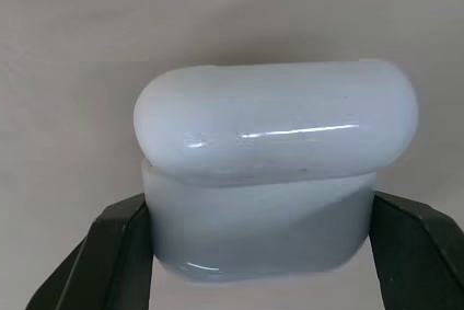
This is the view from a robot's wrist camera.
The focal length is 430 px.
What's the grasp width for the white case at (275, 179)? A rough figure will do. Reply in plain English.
Side to side, the width of the white case at (275, 179) is about 2 in.

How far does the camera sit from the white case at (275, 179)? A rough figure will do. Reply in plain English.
Relative to the camera, the white case at (275, 179) sits at a depth of 3 in.

